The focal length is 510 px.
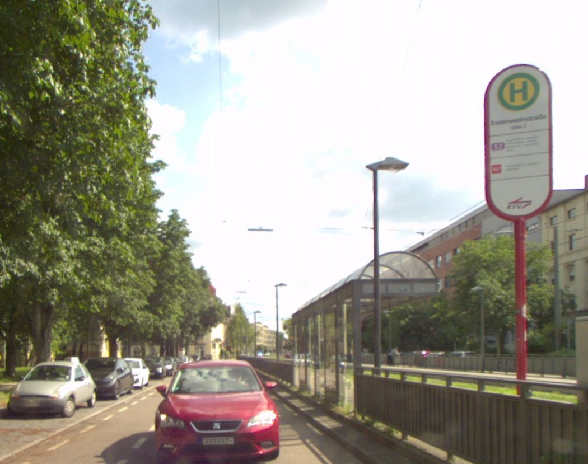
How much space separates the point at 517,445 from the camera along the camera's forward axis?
171 inches

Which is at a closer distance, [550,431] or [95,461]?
[550,431]

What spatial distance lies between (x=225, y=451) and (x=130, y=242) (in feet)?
56.4

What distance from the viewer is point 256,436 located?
6479mm

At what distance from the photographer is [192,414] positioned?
21.5ft

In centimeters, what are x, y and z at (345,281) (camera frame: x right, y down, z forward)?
(111, 121, 1266)

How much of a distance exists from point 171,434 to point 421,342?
224 ft

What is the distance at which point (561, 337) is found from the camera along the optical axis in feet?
148

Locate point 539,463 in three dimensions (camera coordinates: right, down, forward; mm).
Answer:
(1851, 1778, 4011)

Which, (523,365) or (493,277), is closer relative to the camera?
(523,365)

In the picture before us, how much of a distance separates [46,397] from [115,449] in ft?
13.7

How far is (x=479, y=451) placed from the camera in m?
4.94

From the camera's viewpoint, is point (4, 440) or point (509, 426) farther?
point (4, 440)

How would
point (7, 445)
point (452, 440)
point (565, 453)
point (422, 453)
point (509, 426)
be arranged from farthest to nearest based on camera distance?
1. point (7, 445)
2. point (422, 453)
3. point (452, 440)
4. point (509, 426)
5. point (565, 453)

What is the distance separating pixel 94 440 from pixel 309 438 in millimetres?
4300

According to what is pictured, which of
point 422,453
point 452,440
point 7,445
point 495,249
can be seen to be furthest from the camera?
point 495,249

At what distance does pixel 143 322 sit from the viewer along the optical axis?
29130 millimetres

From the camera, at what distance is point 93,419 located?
481 inches

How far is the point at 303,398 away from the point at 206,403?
7.79m

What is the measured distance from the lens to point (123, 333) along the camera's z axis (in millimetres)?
35140

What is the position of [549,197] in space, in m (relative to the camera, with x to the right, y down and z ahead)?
(2.13, -0.23, 5.11)

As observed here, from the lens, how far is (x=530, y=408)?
15.3 ft

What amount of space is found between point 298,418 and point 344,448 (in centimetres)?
434
